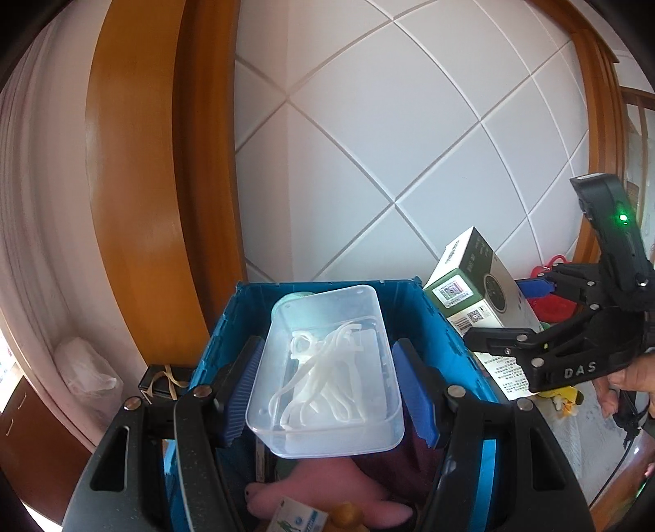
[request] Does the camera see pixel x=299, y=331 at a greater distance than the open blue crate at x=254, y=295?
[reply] no
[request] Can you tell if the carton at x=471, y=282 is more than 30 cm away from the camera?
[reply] no
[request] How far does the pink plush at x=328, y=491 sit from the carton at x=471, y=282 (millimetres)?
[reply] 318 mm
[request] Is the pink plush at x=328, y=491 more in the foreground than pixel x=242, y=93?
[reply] yes
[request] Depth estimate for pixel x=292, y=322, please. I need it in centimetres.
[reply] 14.8 cm
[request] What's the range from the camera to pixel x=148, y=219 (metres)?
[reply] 0.478 m
